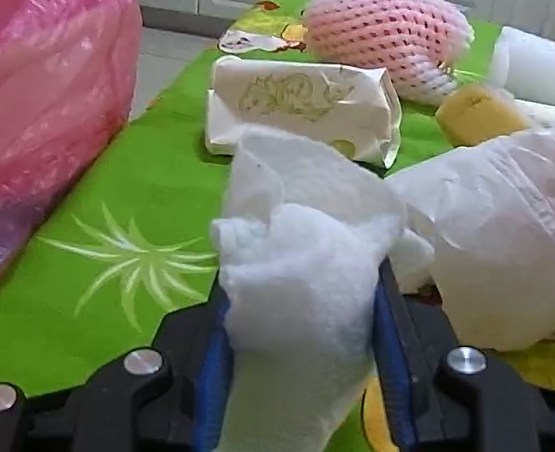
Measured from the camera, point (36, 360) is 0.15 meters away.
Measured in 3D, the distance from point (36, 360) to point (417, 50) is 0.27 meters.
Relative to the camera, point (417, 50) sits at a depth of 0.28 meters.
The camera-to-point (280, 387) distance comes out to 0.11 meters.
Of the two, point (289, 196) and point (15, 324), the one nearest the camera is point (289, 196).
